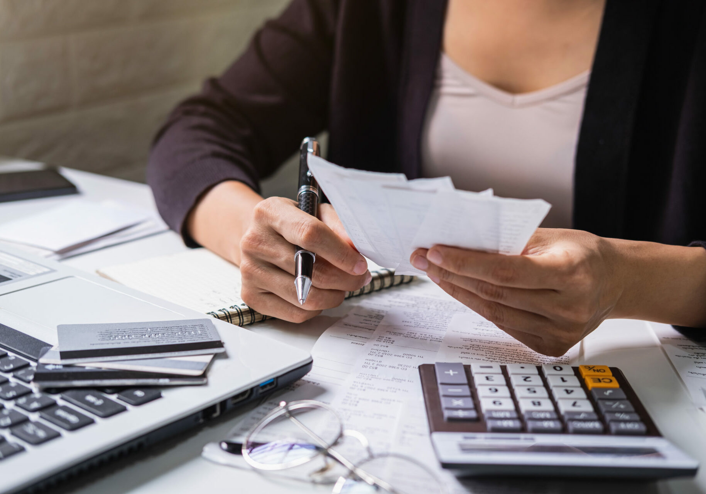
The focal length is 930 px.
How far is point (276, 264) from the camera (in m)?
0.574
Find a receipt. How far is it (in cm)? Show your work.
Position in the image: (423, 215)
Endpoints: (330, 200), (533, 230)
Apparent size = sqrt((533 - 330)^2 + (230 - 200)^2) = 205 px
Actual size: about 10.4 cm
Distance from the camera = focal length * actual size / apparent size = 930 * 10.4 / 205 = 47.2 cm
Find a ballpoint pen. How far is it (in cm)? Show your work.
Position in the image: (310, 208)
Endpoints: (301, 304), (310, 137)
Apparent size = sqrt((310 - 301)^2 + (304 - 137)^2) = 167 px
Actual size: about 10.7 cm
Distance from the camera = focal length * actual size / apparent size = 930 * 10.7 / 167 = 59.6 cm
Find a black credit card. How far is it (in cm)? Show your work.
Position in the image: (105, 378)
Endpoints: (34, 375), (207, 379)
Apparent size = sqrt((207 - 34)^2 + (379 - 375)^2) = 173 px
Actual size: about 8.3 cm
Distance from the camera = focal length * actual size / apparent size = 930 * 8.3 / 173 = 44.6 cm
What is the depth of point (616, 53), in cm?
73.7
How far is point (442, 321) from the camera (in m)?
0.588
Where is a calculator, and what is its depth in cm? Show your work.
Position in the image: (544, 422)
Endpoints: (425, 403), (696, 462)
Apparent size = sqrt((696 - 425)^2 + (462 - 403)^2) = 277 px
Actual size: about 13.3 cm
Distance from the camera = focal length * actual size / apparent size = 930 * 13.3 / 277 = 44.7 cm
